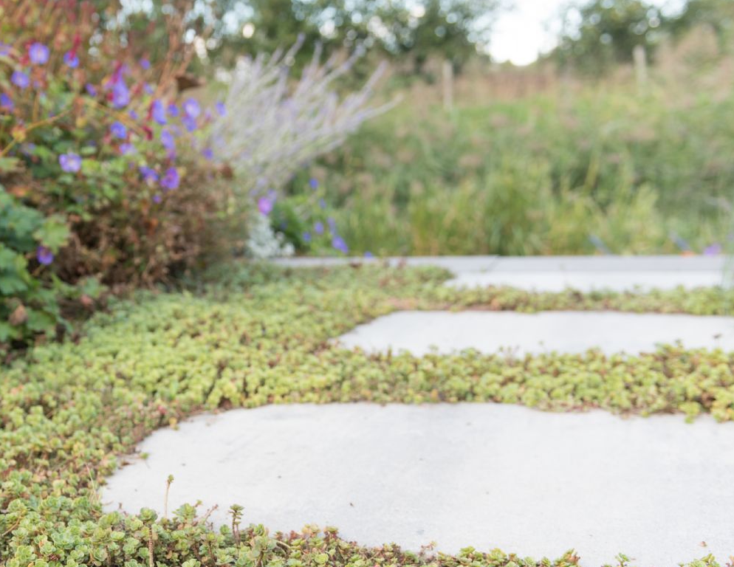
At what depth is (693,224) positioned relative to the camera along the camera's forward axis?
584cm

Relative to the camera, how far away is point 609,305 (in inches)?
127

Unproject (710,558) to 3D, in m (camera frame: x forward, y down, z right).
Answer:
(1.29, 0.44, 0.55)

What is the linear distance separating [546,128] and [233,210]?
4.82 metres

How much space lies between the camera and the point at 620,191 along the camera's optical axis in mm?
6189

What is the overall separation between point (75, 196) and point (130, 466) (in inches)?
57.8

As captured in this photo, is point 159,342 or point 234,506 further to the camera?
point 159,342

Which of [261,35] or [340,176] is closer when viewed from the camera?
[340,176]

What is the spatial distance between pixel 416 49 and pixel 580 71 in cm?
375

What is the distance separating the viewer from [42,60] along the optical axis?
280 centimetres

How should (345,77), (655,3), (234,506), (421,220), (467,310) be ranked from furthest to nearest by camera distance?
(655,3), (345,77), (421,220), (467,310), (234,506)

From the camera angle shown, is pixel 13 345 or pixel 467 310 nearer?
pixel 13 345

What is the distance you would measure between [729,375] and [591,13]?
18.9m

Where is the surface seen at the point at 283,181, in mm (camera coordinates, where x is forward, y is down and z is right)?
(4718, -605, -502)

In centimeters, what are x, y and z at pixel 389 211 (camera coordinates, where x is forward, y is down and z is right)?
(545, -49, 15)

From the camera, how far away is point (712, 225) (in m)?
5.97

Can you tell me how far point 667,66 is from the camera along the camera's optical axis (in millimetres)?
9049

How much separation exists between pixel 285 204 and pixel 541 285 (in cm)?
170

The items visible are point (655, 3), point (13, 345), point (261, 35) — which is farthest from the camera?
point (655, 3)

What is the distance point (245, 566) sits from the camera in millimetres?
1330

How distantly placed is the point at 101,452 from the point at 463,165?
18.1ft

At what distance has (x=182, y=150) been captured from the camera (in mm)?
3374

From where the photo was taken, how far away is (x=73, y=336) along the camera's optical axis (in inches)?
105
